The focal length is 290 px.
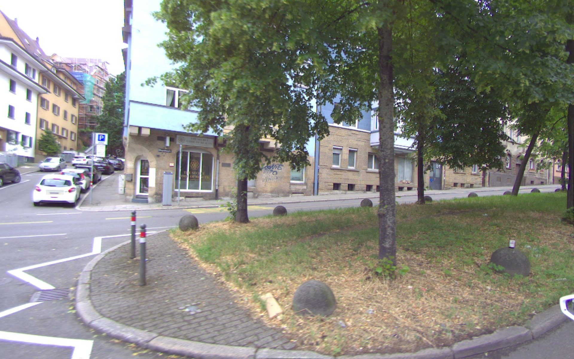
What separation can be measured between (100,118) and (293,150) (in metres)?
55.0

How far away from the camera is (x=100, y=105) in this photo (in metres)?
51.1

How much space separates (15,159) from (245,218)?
37.7 metres

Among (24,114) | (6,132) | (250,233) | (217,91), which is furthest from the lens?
(24,114)

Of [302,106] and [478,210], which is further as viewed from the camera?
[478,210]

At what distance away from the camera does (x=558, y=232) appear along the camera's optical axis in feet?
22.6

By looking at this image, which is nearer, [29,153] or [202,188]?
[202,188]

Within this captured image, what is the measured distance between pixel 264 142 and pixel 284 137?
44.4 feet

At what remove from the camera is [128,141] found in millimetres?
15596

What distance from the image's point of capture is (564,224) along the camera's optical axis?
7634 millimetres

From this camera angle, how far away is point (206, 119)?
615cm

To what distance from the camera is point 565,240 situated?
6.24 metres

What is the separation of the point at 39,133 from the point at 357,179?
146ft

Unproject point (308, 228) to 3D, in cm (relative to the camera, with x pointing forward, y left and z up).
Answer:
(695, -46, -106)

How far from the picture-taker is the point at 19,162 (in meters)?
39.3

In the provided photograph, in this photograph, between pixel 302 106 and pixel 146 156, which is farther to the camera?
pixel 146 156

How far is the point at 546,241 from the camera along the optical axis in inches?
240

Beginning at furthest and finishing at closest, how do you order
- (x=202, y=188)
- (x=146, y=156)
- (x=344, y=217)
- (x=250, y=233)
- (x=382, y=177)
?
(x=202, y=188) → (x=146, y=156) → (x=344, y=217) → (x=250, y=233) → (x=382, y=177)

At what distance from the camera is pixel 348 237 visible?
5771mm

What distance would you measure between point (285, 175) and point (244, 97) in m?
16.9

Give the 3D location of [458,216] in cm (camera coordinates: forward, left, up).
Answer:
(847, -487, -96)

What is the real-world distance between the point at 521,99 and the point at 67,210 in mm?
16687

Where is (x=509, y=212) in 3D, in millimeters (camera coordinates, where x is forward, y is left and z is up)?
(8935, -6676, -909)
